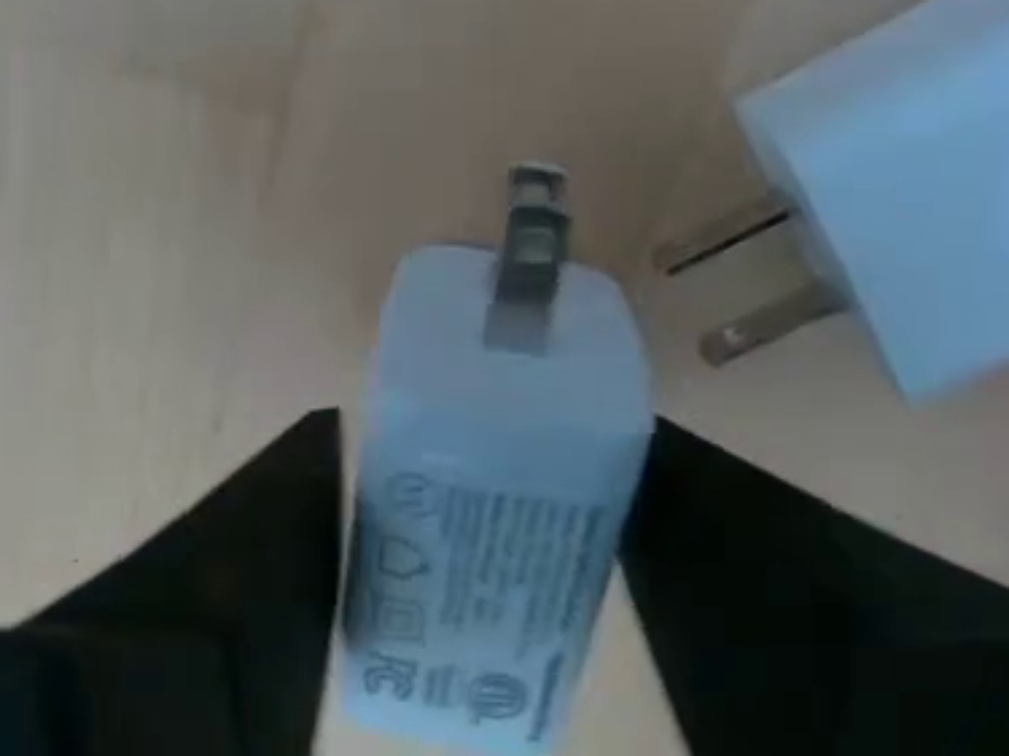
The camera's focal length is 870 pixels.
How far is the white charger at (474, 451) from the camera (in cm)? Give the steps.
Physical span ≈ 2.7 cm
Edges: (361, 431), (639, 482)
Span in the image = sqrt((639 - 361)^2 + (482 - 431)^2) = 283 px
Depth = focal length * physical span / span in the image = 870 * 2.7 / 283 = 8.3 cm
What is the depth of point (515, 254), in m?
0.094
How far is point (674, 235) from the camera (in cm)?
11.1
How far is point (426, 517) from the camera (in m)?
0.085
